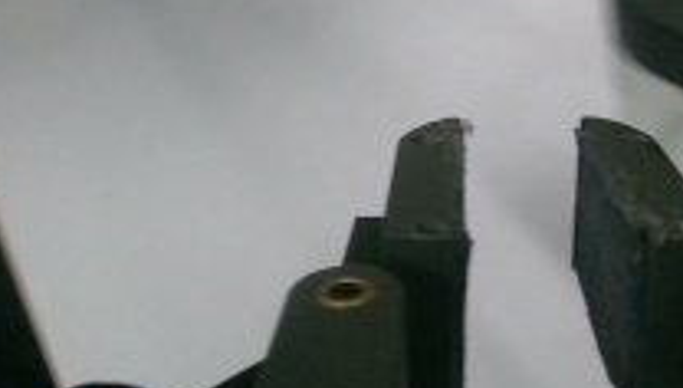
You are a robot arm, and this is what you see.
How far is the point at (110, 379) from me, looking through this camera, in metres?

0.215 metres

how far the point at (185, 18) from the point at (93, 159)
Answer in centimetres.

6.5 centimetres

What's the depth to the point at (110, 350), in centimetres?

22.0 centimetres

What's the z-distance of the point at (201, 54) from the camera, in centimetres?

27.0 centimetres

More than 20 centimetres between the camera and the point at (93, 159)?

yes

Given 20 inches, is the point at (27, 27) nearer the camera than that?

yes

